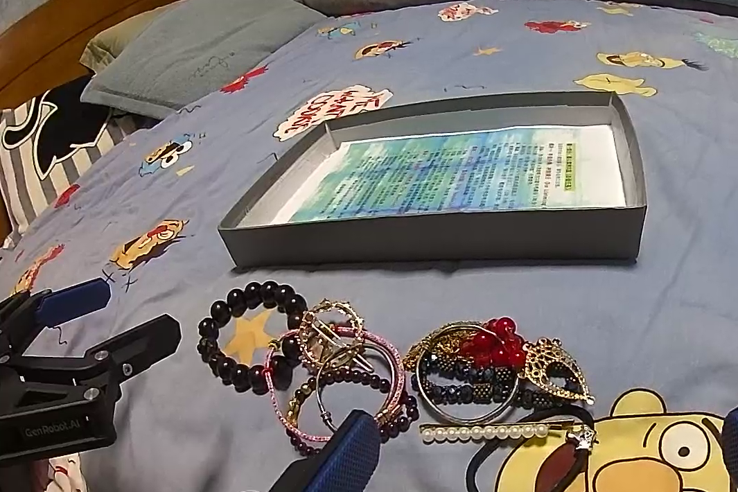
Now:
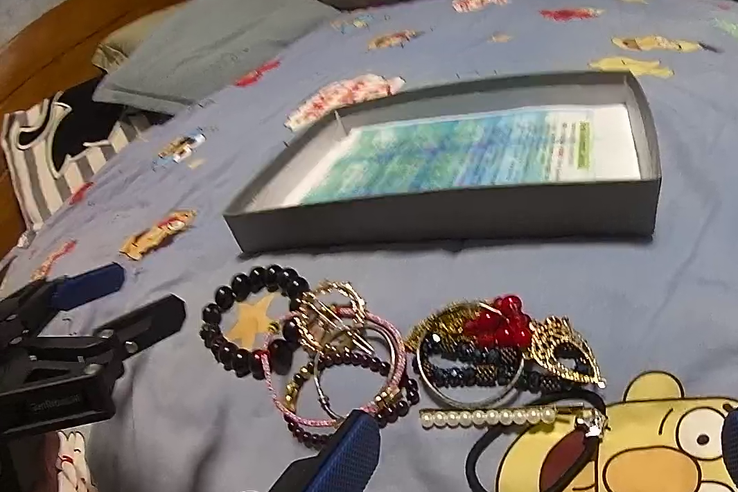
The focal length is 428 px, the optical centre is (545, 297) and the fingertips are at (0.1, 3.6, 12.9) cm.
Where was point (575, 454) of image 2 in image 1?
[567, 465]
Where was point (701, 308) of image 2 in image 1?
[684, 329]
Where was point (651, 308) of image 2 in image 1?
[636, 329]
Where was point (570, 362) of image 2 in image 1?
[561, 381]
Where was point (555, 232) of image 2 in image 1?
[545, 255]
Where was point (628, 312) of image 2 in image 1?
[615, 334]
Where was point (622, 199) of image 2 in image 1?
[609, 224]
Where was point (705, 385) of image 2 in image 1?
[686, 401]
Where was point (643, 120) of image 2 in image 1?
[628, 142]
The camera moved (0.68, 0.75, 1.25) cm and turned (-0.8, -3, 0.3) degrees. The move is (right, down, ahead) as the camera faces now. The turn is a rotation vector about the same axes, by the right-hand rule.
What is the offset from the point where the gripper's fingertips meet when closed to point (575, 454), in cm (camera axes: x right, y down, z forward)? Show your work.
Same point in image 1: (567, 465)
Lens distortion: small
With the camera's turn undone = (567, 465) rotated by (0.8, 3, -0.3) degrees = (590, 459)
Shift in x = 590 - 575 = 15 px
Pixels from centre = 590 - 545 = 45 px
Depth = (focal length × move right - pixels from centre × move ahead) / shift = (428 × 0.68 - 45 × 1.25) / 15 = (291.04 - 56.25) / 15 = 234.79 / 15 = 15.7 cm
Right of the camera ≈ 1.2 cm
Down from the camera ≈ 6.1 cm
From the fingertips = (right, down, depth) - fingertips = (1.2, 6.1, 15.7) - (0.1, 3.6, 12.9) = (1.1, 2.5, 2.8) cm
Would the fingertips close on that exact spot? no
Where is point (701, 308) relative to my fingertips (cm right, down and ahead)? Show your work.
Same point in image 1: (684, 329)
Lens distortion: small
With the camera's turn undone = (684, 329) rotated by (0.8, 3, -0.3) degrees = (709, 323)
Shift in y = 323 - 308 = 15 px
Pixels from centre = 323 - 297 = 26 px
Depth = (focal length × move down - pixels from centre × move ahead) / shift = (428 × 0.75 - 26 × 1.25) / 15 = (321 - 32.5) / 15 = 288.5 / 15 = 19.2 cm
Right of the camera ≈ 7.4 cm
Down from the camera ≈ 0.5 cm
From the fingertips = (right, down, depth) - fingertips = (7.4, 0.5, 19.2) - (0.1, 3.6, 12.9) = (7.3, -3.1, 6.3) cm
Would the fingertips close on that exact spot? no
